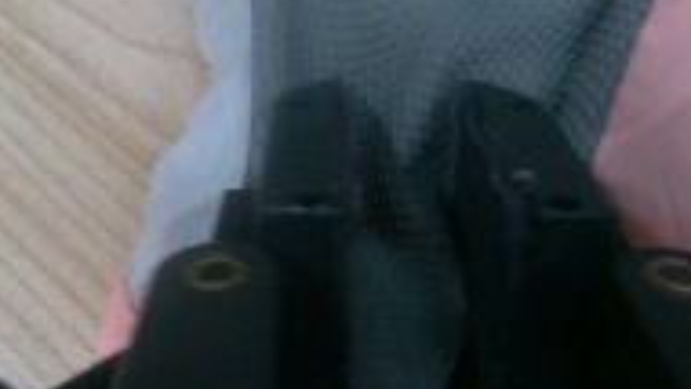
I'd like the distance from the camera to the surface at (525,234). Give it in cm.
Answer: 7.4 centimetres
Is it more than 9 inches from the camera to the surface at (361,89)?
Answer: no
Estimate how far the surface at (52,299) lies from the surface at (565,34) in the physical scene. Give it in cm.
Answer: 7.9 centimetres
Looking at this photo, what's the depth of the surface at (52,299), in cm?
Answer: 11.3 centimetres
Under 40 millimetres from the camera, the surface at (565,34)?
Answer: no
